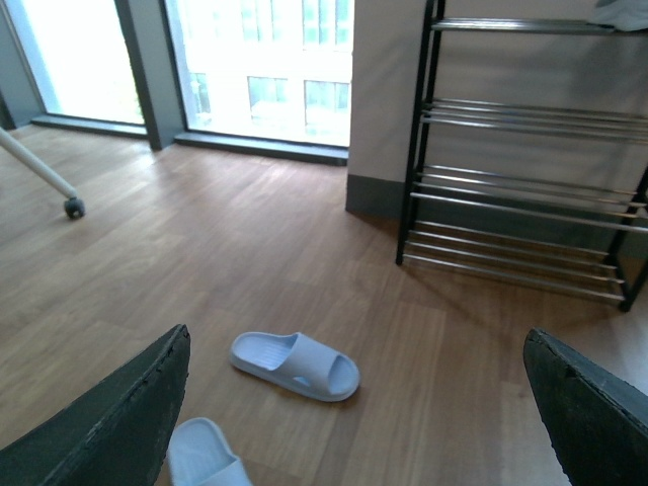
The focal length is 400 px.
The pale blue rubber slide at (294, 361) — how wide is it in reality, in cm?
9.2 cm.
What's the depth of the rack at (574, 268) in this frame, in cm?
98.1 cm.
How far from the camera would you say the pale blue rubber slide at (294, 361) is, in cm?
68.0 cm.
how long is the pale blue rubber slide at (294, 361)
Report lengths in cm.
24.5 cm.
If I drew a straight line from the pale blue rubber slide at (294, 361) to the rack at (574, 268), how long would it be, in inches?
29.3 in.
